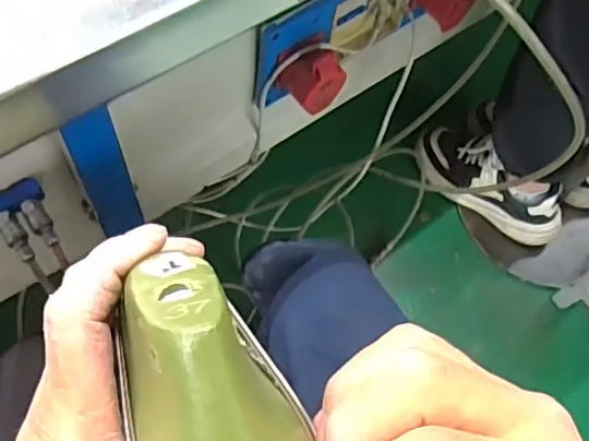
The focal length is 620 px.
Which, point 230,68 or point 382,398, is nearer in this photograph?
point 382,398

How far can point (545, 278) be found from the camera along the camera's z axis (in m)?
1.130

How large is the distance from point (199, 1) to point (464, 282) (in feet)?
2.790

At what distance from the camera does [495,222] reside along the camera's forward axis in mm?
1144

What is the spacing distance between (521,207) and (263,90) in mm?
537

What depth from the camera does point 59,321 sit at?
214 mm

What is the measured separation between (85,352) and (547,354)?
40.92 inches

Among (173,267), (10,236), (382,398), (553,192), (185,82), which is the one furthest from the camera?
(553,192)

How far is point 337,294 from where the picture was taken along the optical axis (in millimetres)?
508

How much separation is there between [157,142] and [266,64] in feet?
0.557

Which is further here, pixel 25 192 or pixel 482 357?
pixel 482 357

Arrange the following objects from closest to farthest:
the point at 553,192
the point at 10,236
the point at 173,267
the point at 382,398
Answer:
the point at 382,398 → the point at 173,267 → the point at 10,236 → the point at 553,192

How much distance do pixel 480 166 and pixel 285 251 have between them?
0.586 meters

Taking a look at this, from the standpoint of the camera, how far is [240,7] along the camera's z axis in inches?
15.95

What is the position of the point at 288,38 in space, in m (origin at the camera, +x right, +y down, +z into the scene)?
(-0.007, -0.214, 0.732)

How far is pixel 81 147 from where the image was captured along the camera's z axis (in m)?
0.635

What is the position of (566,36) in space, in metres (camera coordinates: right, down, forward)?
(0.335, -0.226, 0.763)

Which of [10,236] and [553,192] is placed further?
[553,192]

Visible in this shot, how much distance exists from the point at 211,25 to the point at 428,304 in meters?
0.799

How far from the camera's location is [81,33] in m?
0.357

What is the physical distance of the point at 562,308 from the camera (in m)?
1.103

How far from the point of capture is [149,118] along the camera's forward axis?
76.8 cm

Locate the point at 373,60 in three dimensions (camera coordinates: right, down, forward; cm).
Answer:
(11.7, -23.6, 91.7)
